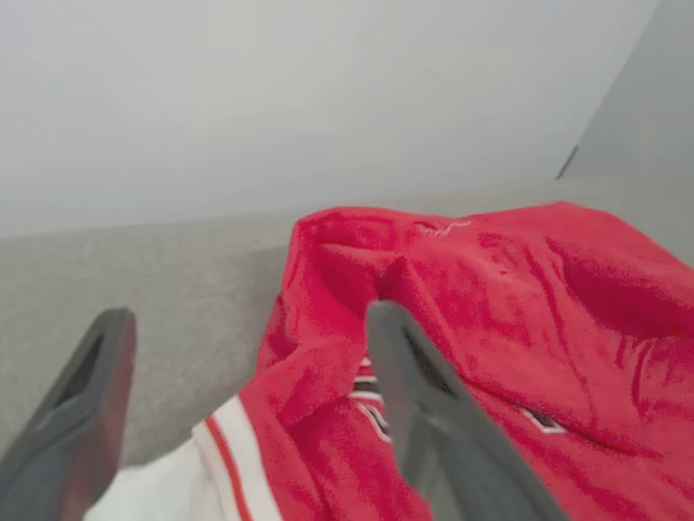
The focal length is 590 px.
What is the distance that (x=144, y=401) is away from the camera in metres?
0.243

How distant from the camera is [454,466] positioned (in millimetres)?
78

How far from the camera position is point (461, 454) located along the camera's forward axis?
0.078 m

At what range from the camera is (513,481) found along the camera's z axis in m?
0.074
